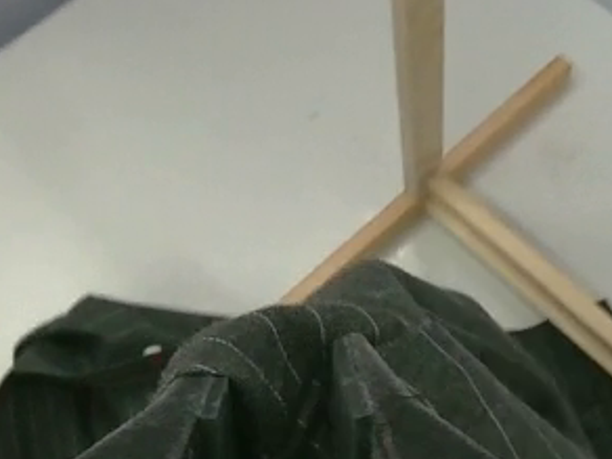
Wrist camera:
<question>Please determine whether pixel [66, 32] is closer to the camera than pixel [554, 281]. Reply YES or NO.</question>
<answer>NO</answer>
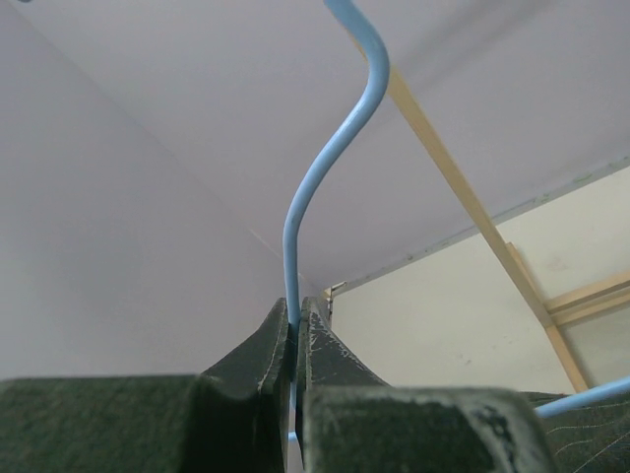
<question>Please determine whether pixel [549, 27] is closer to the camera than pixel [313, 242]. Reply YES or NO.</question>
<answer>YES</answer>
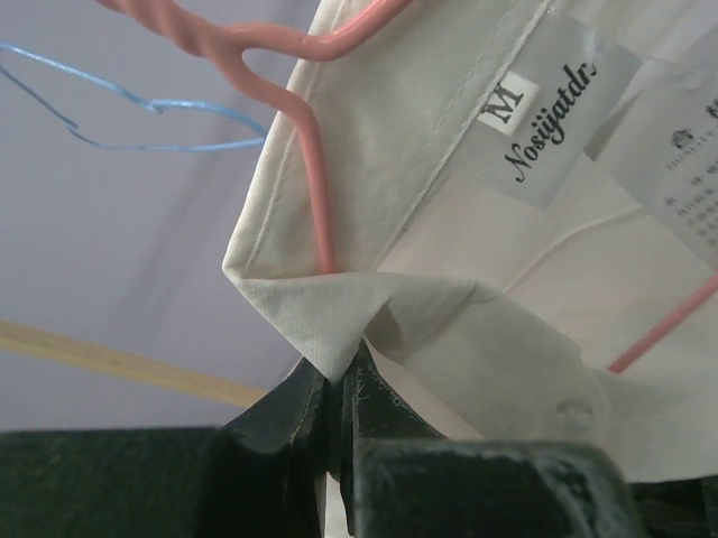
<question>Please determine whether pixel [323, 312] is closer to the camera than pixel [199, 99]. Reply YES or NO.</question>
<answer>YES</answer>
